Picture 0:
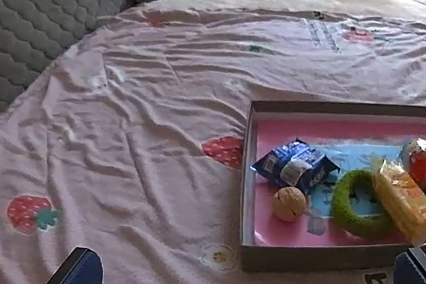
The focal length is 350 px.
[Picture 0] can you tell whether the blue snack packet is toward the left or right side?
right
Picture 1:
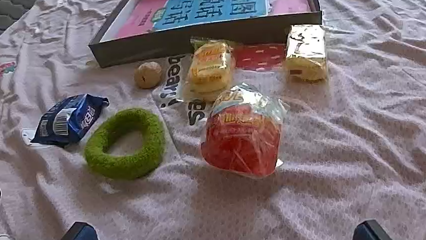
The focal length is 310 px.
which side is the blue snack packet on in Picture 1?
left
